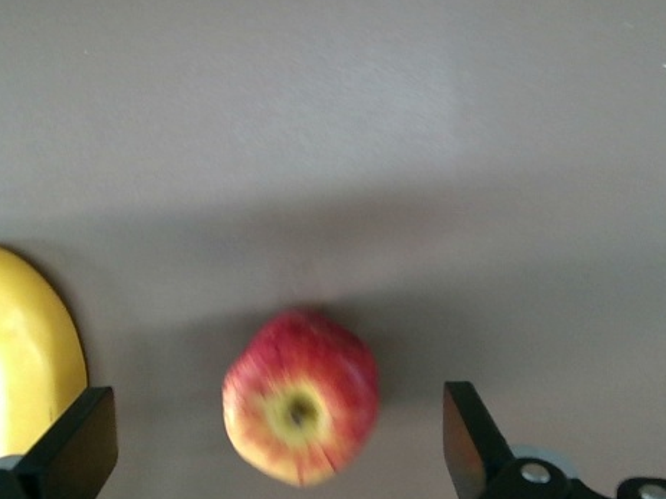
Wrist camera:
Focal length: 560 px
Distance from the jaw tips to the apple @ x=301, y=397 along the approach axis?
Only counting the approach direction, the apple @ x=301, y=397 is forward of the fingertip plane by 71mm.
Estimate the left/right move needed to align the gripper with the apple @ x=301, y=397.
Taken left-right from the claw, the apple @ x=301, y=397 is located 3mm right.
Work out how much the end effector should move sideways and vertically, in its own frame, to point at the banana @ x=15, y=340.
In the end effector's frame, pointing the fingers straight at the banana @ x=15, y=340 calls for a shift of 136mm left and 21mm down.
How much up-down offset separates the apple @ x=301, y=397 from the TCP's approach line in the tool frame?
According to the wrist camera, the apple @ x=301, y=397 sits relative to the claw's center line at 34mm down.
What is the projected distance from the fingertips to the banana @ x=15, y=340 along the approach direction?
The gripper's remaining advance to be level with the banana @ x=15, y=340 is 100mm.
